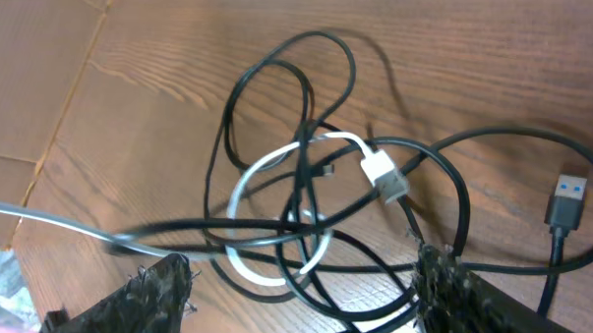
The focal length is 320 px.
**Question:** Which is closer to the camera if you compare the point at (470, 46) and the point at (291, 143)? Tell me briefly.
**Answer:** Should be the point at (470, 46).

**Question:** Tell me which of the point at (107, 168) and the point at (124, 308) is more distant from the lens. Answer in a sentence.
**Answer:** The point at (107, 168) is the more distant one.

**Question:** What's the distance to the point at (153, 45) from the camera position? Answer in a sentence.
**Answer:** It's roughly 21.4 in from the lens.

